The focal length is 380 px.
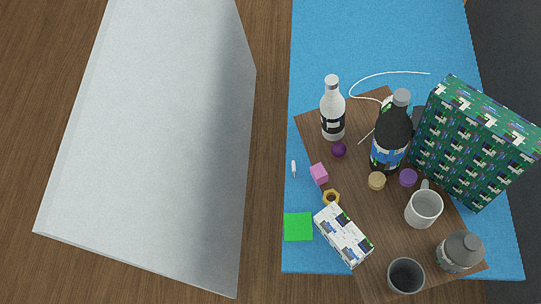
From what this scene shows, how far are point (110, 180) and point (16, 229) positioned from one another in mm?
1634

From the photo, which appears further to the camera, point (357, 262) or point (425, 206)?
point (425, 206)

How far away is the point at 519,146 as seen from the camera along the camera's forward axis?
0.609 m

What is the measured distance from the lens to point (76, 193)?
0.648 m

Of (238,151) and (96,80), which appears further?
(238,151)

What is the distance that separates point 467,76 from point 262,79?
1.277 meters

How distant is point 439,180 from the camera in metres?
0.878

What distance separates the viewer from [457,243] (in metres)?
0.716

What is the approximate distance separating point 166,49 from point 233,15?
30.68 inches

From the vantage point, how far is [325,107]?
87.0 cm

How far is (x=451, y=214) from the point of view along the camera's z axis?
0.867 metres

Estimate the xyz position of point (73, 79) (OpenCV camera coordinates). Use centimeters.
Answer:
(-124.9, -46.2, 238.3)

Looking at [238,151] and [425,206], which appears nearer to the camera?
[425,206]

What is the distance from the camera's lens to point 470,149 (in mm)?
707

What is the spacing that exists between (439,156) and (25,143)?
90.55 inches

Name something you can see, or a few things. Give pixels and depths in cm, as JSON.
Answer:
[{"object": "ball", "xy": [338, 149], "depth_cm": 94.3}, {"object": "block", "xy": [319, 174], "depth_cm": 91.1}, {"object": "nut", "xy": [329, 193], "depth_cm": 92.3}]

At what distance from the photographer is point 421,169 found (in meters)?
0.908

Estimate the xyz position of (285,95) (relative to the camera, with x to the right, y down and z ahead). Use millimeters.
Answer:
(81, -311, 2064)
